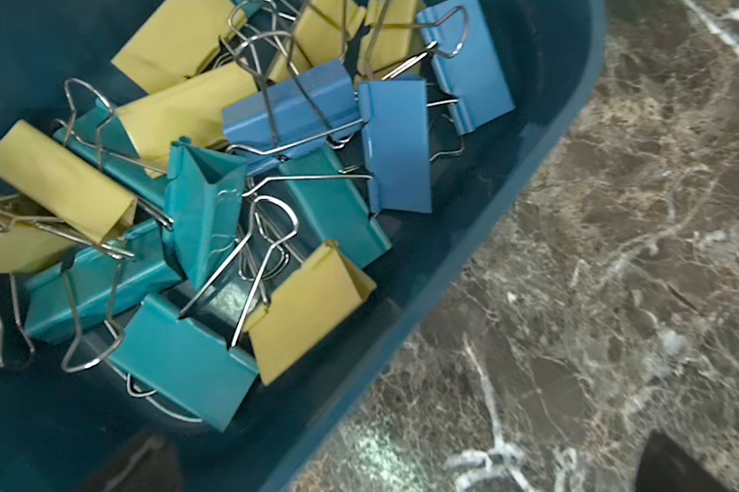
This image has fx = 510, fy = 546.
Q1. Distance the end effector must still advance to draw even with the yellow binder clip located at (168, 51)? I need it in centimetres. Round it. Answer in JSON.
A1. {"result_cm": 14}

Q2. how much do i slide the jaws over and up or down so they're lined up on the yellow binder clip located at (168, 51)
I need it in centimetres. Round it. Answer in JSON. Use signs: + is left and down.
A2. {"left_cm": 9, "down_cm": -4}

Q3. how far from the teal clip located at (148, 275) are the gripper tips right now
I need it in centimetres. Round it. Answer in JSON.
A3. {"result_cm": 14}

